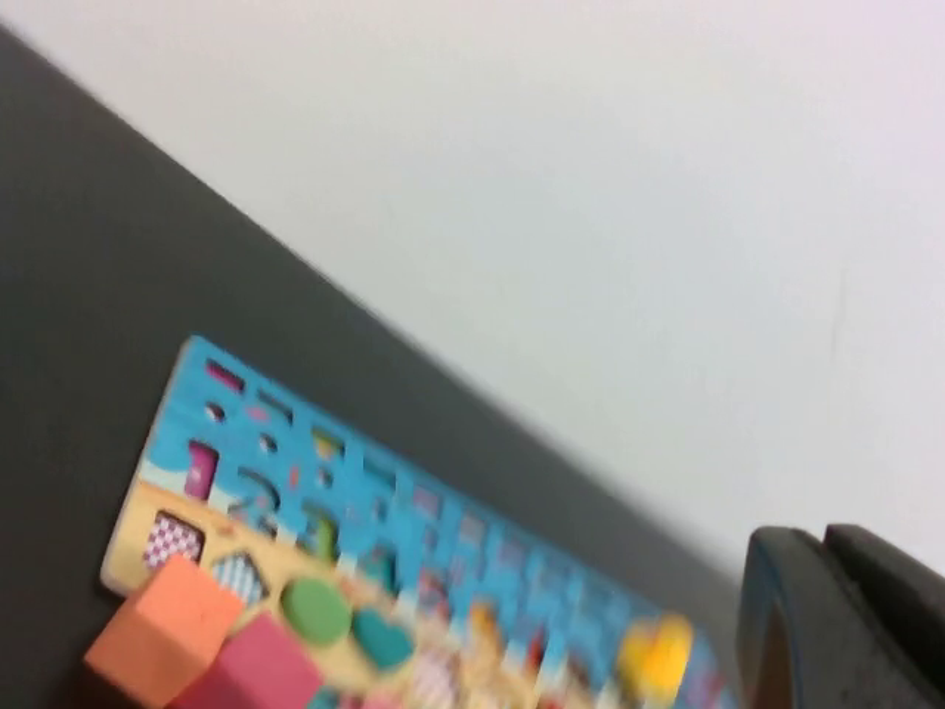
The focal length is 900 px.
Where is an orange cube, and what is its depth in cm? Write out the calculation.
Position in the image: (166, 635)
Edge pixels: (126, 603), (207, 666)
Apparent span = √((207 − 126)² + (666 − 603)²) = 103 px
True span ≈ 3.9 cm
Distance from the camera = focal length × true span / apparent span = 900 × 3.9 / 103 = 34.1 cm
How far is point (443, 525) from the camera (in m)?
0.55
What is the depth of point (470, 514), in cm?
57.8
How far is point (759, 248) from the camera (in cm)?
70.8
